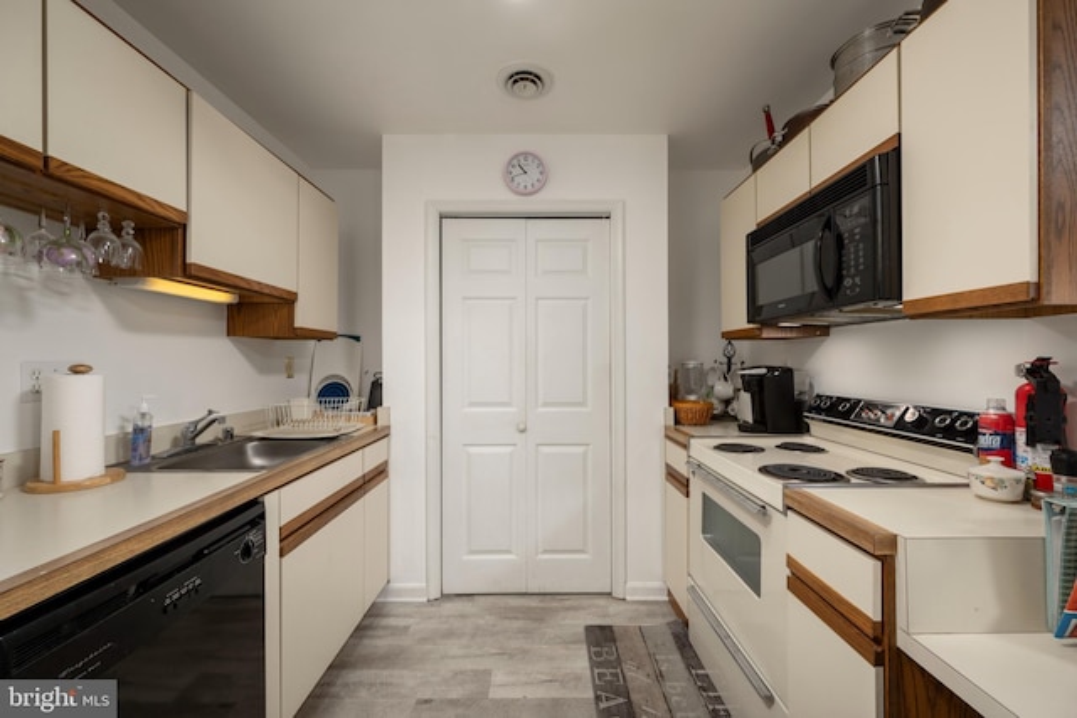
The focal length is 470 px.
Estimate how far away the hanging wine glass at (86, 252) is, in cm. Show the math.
Edge pixels: (82, 221), (91, 276)
Real size ≈ 14.9 cm
Size in the image = √((91 − 82)² + (276 − 221)²) = 56 px
Distance from the camera = focal length × real size / size in the image = 470 × 14.9 / 56 = 125.1 cm
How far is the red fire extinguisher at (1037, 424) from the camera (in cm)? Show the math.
Edge pixels: (1041, 356), (1038, 491)
Real size ≈ 32.9 cm
Size in the image = √((1041 − 1038)² + (491 − 356)²) = 135 px
Distance from the camera = focal length × real size / size in the image = 470 × 32.9 / 135 = 114.5 cm
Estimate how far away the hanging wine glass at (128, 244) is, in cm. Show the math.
Edge pixels: (130, 220), (128, 269)
Real size ≈ 14.3 cm
Size in the image = √((130 − 128)² + (269 − 220)²) = 49 px
Distance from the camera = focal length × real size / size in the image = 470 × 14.3 / 49 = 137.2 cm
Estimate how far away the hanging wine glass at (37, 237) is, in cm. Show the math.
Edge pixels: (46, 212), (24, 256)
Real size ≈ 12.4 cm
Size in the image = √((46 − 24)² + (256 − 212)²) = 49 px
Distance from the camera = focal length × real size / size in the image = 470 × 12.4 / 49 = 118.9 cm
